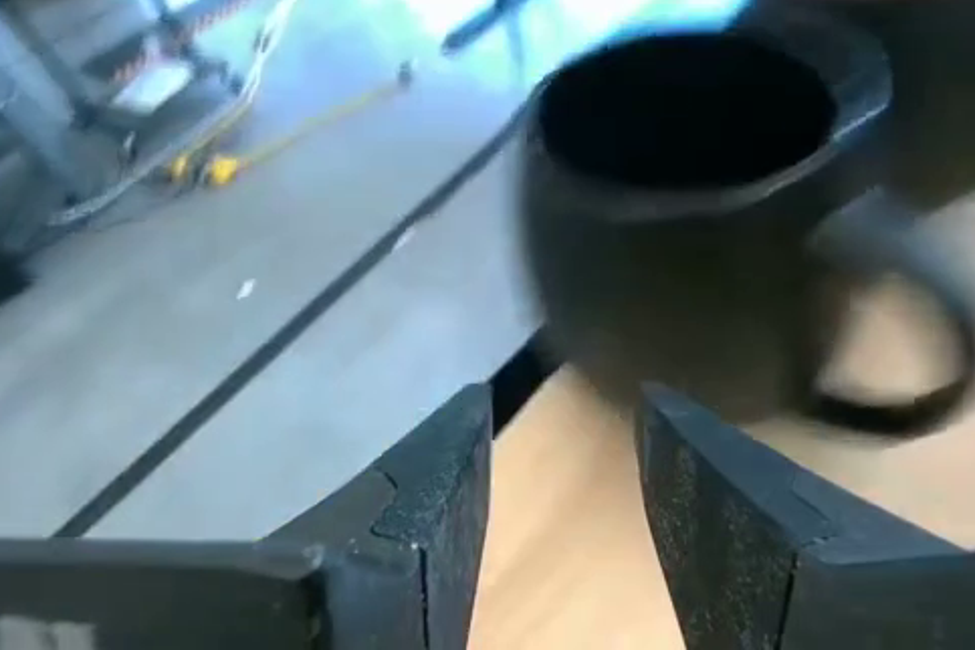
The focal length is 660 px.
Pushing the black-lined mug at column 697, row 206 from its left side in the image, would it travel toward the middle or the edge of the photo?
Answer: the edge
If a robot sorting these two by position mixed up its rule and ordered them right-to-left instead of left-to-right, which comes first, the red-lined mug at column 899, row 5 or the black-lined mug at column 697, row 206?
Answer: the red-lined mug
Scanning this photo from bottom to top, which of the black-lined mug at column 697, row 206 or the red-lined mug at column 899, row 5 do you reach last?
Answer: the red-lined mug
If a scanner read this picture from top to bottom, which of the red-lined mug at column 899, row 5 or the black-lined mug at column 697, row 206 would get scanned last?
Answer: the black-lined mug
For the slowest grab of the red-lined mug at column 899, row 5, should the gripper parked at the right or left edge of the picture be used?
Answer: left
